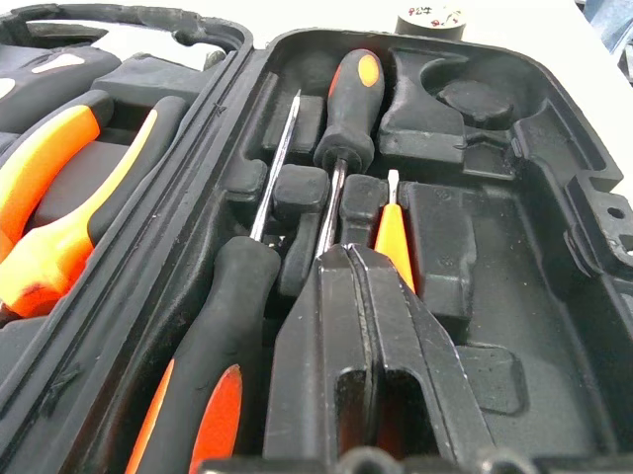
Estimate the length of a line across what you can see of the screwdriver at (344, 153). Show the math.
Physical size ≈ 2.1 cm
Opposite edges: (317, 147), (372, 160)
Apparent size = sqrt((372 - 317)^2 + (160 - 147)^2) = 57 px
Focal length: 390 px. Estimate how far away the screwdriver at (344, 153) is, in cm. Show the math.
Distance from the camera = focal length * physical size / apparent size = 390 * 2.1 / 57 = 14.4 cm
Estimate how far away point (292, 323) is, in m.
0.064
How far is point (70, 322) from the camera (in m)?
0.090
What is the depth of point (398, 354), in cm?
5.7
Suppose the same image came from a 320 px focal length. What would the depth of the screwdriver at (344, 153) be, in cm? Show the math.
Distance from the camera = focal length * physical size / apparent size = 320 * 2.1 / 57 = 11.8 cm
